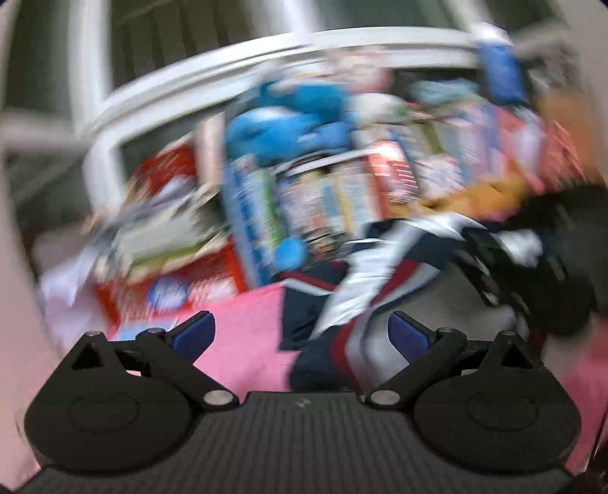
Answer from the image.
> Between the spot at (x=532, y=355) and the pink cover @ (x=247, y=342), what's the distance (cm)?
41.0 cm
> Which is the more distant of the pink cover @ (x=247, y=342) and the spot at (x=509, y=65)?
the spot at (x=509, y=65)
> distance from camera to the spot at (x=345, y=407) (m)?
0.057 m
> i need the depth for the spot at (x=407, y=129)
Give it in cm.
67.7 cm
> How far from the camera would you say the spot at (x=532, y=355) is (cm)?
6.5 cm
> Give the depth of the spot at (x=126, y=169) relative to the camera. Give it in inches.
27.4 in
